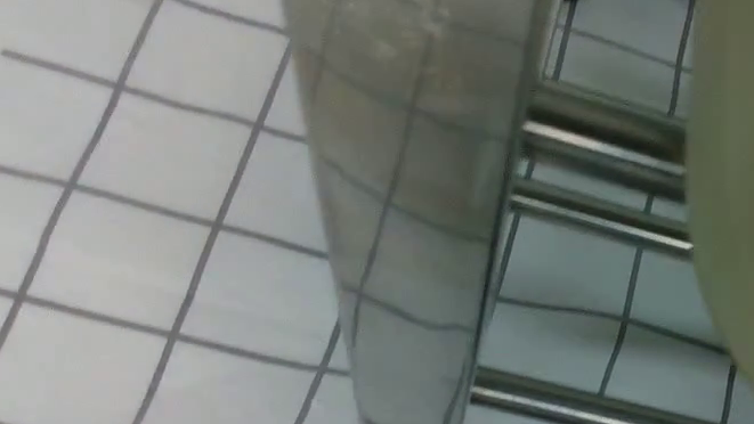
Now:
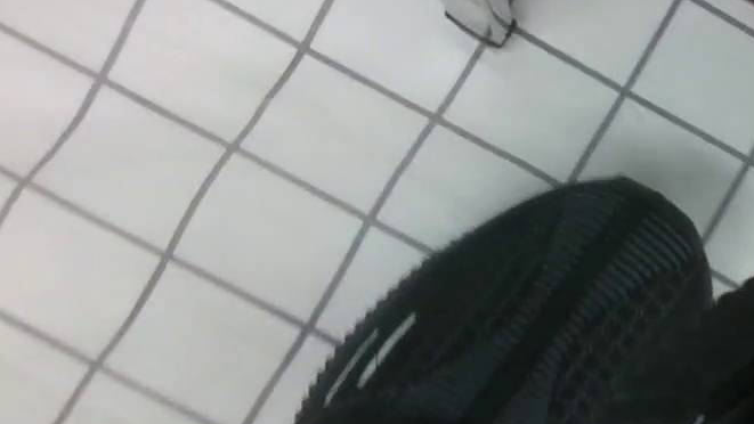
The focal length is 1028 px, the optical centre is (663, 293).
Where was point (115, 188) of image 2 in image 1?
out of view
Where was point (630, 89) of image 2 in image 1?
out of view
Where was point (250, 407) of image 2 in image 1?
out of view
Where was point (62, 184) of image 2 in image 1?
out of view
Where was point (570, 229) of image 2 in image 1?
out of view
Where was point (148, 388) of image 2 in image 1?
out of view
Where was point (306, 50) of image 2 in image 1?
out of view
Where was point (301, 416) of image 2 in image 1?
out of view
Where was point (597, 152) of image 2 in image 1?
out of view
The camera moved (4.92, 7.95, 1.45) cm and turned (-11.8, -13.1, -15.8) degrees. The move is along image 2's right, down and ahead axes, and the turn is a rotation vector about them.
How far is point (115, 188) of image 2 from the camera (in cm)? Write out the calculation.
Same point in image 1: out of view, so can't triangulate
Estimated depth ~ 32.4 cm
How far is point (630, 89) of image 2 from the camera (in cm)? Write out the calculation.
Same point in image 1: out of view, so can't triangulate
Estimated depth ~ 34.7 cm
